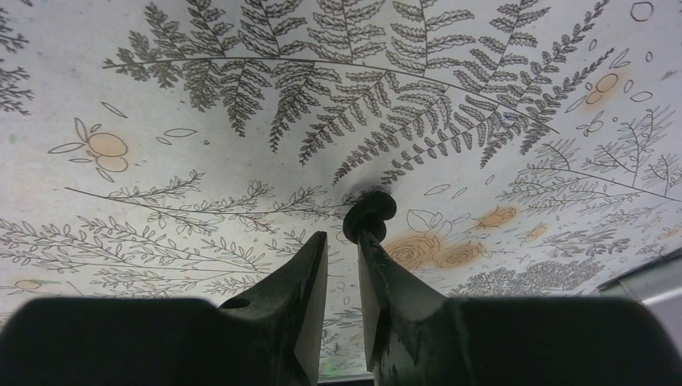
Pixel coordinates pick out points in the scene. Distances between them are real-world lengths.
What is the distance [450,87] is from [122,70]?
0.099m

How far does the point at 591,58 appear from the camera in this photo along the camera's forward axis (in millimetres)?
121

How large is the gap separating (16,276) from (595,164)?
269 millimetres

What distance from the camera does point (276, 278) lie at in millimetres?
93

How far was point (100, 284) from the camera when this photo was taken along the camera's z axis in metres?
0.161

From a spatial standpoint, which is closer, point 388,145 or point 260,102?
point 260,102

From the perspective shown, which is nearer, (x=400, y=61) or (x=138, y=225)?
(x=400, y=61)

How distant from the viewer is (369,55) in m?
0.103

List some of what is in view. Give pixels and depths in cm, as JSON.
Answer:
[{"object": "floral tabletop", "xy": [202, 73], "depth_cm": 9.6}]

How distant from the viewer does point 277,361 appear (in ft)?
0.180

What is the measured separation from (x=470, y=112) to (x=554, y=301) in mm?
107

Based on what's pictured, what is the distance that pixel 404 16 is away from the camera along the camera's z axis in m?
0.096

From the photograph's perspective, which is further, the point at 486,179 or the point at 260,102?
the point at 486,179

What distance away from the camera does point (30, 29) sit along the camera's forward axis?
0.261 feet

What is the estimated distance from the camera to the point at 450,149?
14.2 centimetres

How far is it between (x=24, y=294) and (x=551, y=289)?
0.369 metres

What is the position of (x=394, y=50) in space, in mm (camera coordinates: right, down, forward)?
(15, -44, 103)

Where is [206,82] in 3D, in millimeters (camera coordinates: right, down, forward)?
(-39, -33, 98)
